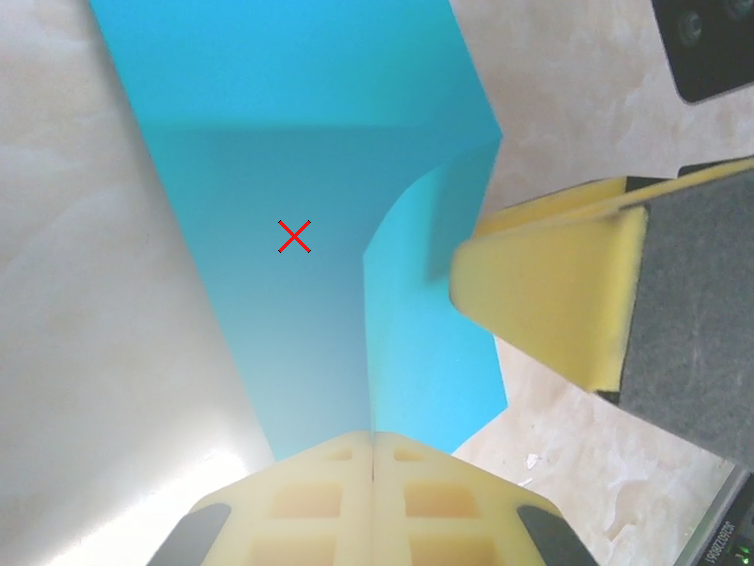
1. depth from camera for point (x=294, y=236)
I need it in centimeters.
~11.1 cm
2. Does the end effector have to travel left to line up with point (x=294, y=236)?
yes
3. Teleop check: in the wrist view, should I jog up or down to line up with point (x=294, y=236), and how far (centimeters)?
up by 3.4 cm
